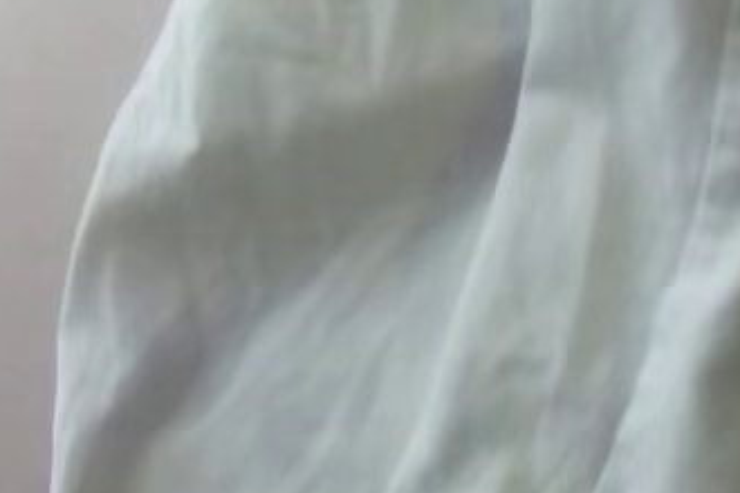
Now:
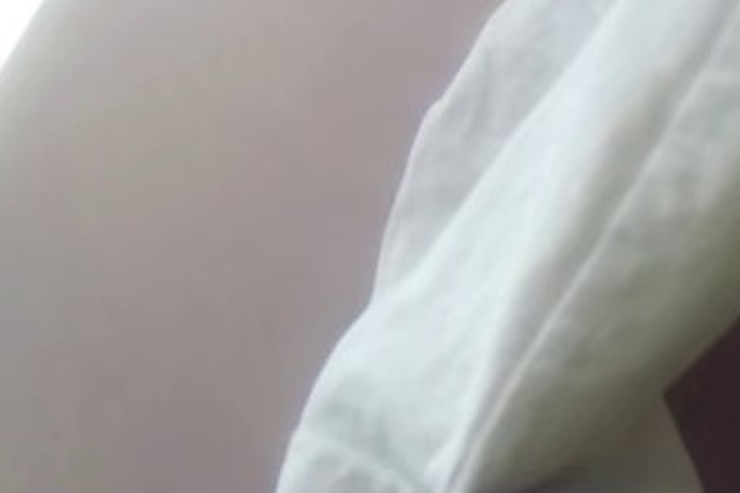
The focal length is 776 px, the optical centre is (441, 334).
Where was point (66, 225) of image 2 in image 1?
out of view
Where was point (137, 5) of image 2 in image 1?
out of view
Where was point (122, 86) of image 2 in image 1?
out of view
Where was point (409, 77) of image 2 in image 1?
hidden
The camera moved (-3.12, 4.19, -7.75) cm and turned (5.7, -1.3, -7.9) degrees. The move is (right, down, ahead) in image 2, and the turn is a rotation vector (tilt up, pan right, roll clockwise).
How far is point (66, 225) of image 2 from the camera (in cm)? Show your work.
In image 1: out of view, so can't triangulate
Estimated depth: about 39.4 cm
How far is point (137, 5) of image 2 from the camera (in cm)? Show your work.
In image 1: out of view, so can't triangulate
Estimated depth: about 40.8 cm
